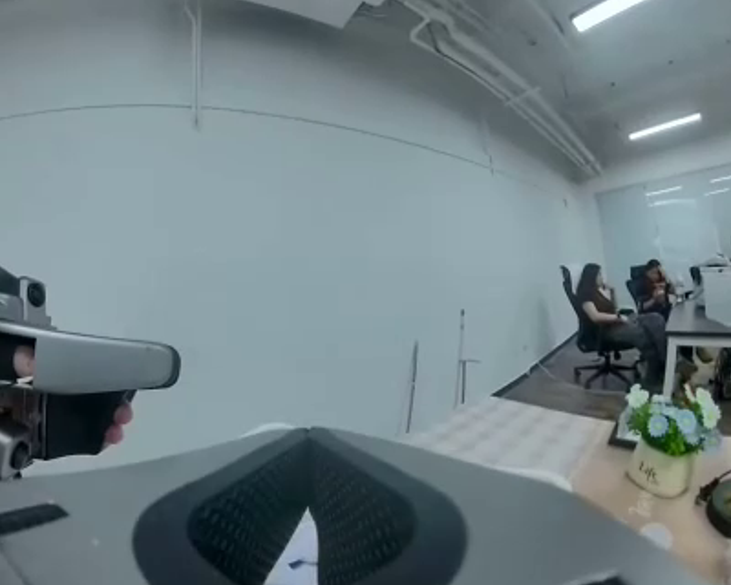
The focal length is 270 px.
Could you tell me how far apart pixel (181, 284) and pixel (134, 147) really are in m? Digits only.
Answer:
0.674
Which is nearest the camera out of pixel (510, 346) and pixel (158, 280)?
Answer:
pixel (158, 280)
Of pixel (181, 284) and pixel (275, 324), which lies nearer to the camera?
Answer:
pixel (181, 284)
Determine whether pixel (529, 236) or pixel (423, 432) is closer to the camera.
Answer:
pixel (423, 432)
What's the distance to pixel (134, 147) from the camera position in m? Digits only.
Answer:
0.859
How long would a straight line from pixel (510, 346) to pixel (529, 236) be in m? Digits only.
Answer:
1.235
